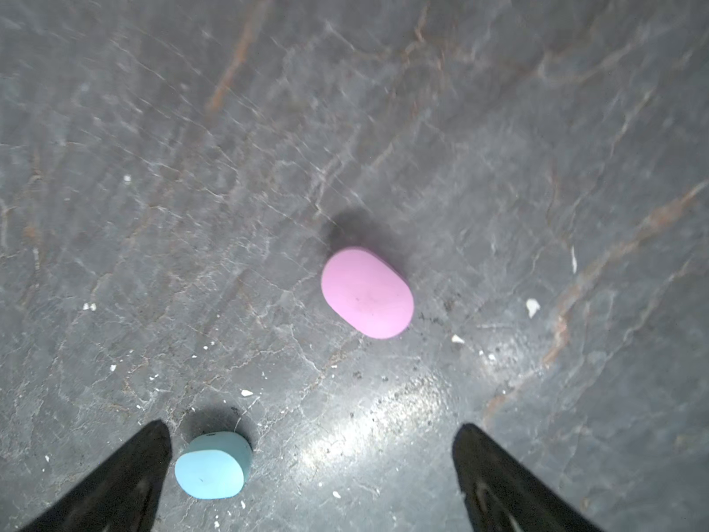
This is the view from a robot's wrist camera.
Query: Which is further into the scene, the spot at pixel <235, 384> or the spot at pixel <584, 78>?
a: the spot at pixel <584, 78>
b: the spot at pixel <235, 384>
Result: b
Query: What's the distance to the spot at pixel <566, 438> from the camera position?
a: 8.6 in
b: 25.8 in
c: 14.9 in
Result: a
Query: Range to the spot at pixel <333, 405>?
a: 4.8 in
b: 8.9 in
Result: b
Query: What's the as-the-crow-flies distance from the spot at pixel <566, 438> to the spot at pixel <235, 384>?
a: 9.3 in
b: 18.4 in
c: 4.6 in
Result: a
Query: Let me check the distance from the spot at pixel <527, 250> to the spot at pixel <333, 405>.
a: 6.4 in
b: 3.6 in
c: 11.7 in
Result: a
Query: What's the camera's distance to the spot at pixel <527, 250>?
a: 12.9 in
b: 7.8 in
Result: b
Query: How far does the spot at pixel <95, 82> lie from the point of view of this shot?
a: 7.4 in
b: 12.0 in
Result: a
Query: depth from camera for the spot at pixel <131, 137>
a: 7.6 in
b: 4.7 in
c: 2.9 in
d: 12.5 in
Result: a
